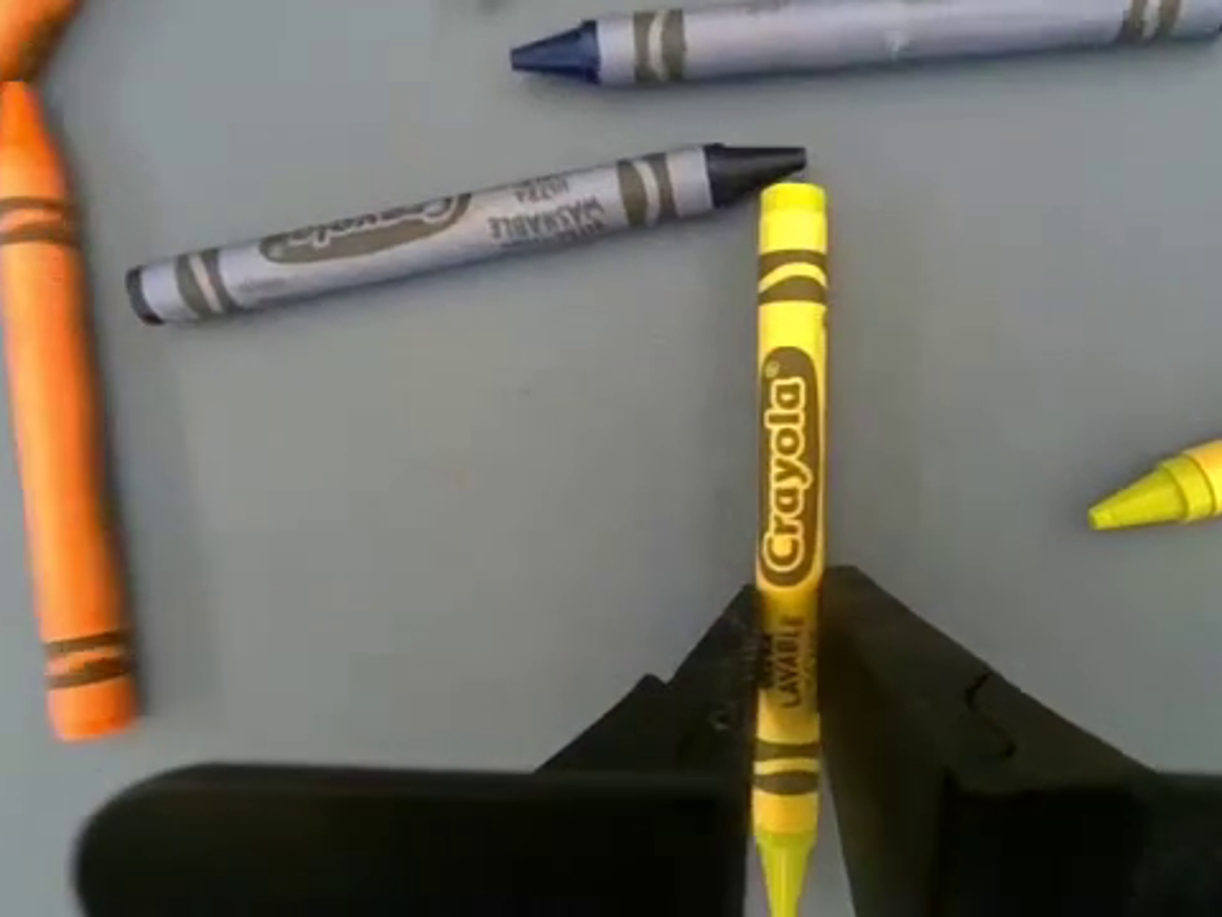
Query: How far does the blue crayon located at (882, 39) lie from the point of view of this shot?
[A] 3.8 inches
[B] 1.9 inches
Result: A
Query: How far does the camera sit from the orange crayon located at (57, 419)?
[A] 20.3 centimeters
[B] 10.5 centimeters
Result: B
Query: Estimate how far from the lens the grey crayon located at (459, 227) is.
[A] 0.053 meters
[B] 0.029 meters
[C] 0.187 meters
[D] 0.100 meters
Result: D
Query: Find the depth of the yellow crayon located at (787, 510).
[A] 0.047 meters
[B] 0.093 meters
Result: B
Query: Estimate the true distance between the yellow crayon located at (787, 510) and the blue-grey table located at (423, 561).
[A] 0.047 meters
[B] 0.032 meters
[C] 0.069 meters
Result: A
